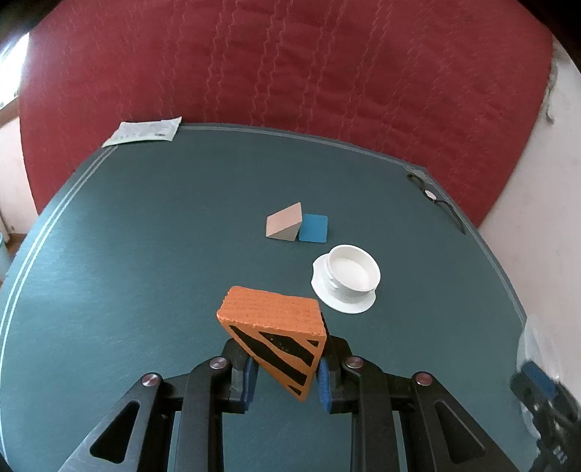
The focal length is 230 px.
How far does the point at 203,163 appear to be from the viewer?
301mm

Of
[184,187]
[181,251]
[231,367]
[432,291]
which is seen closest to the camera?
[231,367]

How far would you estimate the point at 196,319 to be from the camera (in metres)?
0.146

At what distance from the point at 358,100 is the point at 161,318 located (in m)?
0.527

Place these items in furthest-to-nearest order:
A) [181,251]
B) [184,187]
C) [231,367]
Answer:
[184,187]
[181,251]
[231,367]

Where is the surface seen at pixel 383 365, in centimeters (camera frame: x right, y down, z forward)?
(7.4, 9.9, 15.0)

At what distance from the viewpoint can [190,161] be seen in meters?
0.299

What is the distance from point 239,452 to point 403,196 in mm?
419

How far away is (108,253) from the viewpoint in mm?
163

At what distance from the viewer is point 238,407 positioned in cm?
5.9

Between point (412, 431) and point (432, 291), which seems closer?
point (412, 431)

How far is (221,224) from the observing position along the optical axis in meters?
0.222

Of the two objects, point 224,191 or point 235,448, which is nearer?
point 235,448

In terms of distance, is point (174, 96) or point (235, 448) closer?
point (235, 448)

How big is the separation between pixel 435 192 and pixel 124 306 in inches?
22.87

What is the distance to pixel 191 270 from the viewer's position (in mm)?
175

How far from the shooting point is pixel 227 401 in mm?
59

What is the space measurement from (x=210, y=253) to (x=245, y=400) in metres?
0.149

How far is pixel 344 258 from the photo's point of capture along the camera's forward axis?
0.198 metres

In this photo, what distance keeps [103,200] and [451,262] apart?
18.45 inches

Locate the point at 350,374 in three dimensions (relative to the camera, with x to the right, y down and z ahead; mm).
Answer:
(21, 48, 68)

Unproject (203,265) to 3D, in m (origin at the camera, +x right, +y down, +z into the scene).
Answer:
(-0.072, 0.024, 0.181)
